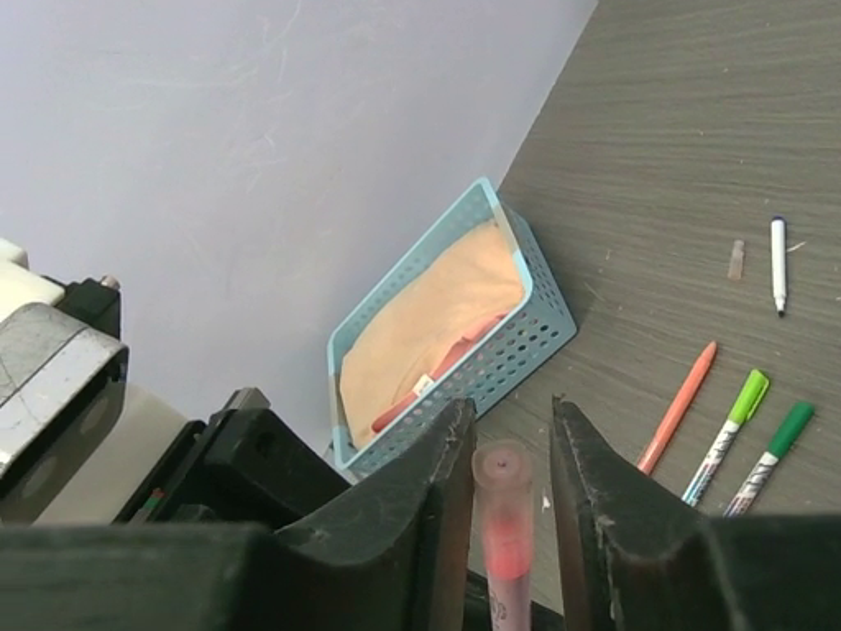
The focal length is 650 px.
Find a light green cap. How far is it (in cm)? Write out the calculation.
Location: (758, 382)
Opposite edges: (737, 422), (762, 374)
Size in pixels = √((762 − 737)² + (422 − 374)²) = 54 px
Physical size ≈ 3.9 cm
Depth = focal length × physical size ÷ size in pixels = 650 × 3.9 ÷ 54 = 46.9 cm
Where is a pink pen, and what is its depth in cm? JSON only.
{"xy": [501, 464], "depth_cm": 13.2}
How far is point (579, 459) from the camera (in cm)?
10.2
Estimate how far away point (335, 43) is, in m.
0.728
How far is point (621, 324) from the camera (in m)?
0.587
